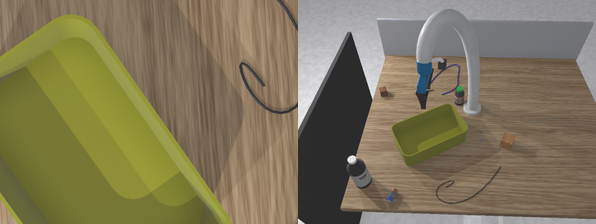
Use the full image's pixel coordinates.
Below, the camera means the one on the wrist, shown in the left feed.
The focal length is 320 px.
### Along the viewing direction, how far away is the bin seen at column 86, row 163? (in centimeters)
Its depth is about 41.8 cm.

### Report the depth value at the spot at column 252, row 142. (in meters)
Roughly 0.462 m.

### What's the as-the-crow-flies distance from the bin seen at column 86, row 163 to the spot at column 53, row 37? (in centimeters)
Around 16.5 cm.

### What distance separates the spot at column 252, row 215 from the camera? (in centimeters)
I'd say 46.0 cm.

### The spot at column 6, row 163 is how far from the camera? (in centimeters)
Close to 39.6 cm.

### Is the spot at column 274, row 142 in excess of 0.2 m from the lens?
Yes

